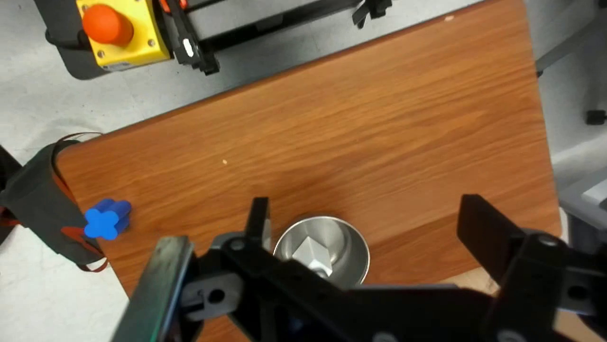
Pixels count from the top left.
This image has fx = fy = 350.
Which one's nearer, the blue flower-shaped block at pixel column 106, row 220 or the spot at pixel column 189, row 291?
A: the blue flower-shaped block at pixel column 106, row 220
B: the spot at pixel column 189, row 291
B
How far is the bowl at pixel column 352, row 254 from where the picture was taken?
A: 69.8 centimetres
B: 106.5 centimetres
C: 45.7 centimetres
D: 162.6 centimetres
C
Which sits further from the lens, the spot at pixel column 261, row 62 or the reddish-brown table at pixel column 341, row 124?
A: the spot at pixel column 261, row 62
B: the reddish-brown table at pixel column 341, row 124
A
Which is nearer to the camera, would you say: the spot at pixel column 235, row 285 or the spot at pixel column 497, row 172?
A: the spot at pixel column 235, row 285
B: the spot at pixel column 497, row 172
A
Camera-to-spot at pixel column 111, row 318 range?
A: 127.7 centimetres
B: 263.1 centimetres
C: 541.9 centimetres
A
Nearer to camera: the spot at pixel column 60, row 319, or the spot at pixel column 223, row 210?
A: the spot at pixel column 60, row 319
B: the spot at pixel column 223, row 210
B
